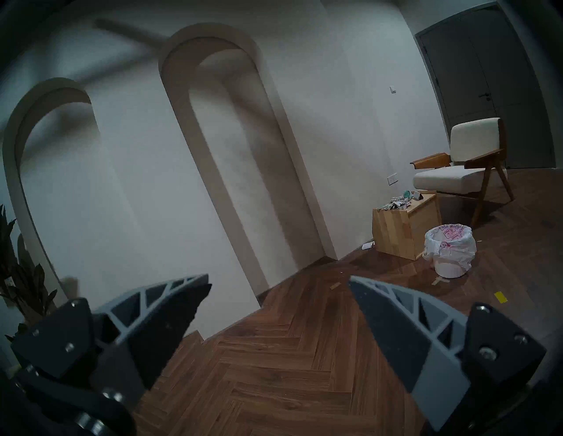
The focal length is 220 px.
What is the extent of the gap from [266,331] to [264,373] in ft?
1.071

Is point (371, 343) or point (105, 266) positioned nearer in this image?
point (371, 343)

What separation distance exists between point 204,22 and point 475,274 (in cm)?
250.4

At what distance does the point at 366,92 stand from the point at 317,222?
5.266ft

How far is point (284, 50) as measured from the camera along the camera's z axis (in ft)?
5.261

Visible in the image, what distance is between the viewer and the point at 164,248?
137.2cm

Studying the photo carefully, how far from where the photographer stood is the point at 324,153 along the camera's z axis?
5.898ft

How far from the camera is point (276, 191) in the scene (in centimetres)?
186.1

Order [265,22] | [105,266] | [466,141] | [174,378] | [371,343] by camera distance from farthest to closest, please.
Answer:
[466,141] → [265,22] → [105,266] → [174,378] → [371,343]

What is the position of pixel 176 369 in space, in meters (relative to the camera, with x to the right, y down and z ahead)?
(-0.683, 1.008, 1.274)

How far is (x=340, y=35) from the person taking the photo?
2.070m

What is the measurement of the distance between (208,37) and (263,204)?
1.487 m

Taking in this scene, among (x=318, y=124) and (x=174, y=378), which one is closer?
(x=174, y=378)

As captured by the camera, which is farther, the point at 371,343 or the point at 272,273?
the point at 272,273

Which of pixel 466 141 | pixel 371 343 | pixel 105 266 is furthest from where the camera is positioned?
pixel 466 141

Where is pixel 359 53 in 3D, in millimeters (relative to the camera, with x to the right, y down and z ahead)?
(918, -1884, 2170)

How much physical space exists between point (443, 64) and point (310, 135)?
2.603 m

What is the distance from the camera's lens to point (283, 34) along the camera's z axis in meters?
1.588

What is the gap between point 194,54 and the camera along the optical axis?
152.0 centimetres

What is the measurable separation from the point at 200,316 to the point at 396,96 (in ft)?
10.283

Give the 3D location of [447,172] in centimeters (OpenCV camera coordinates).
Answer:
(146.4, -39.9, 167.6)

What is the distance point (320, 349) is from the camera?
107.8cm

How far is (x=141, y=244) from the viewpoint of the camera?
4.829ft
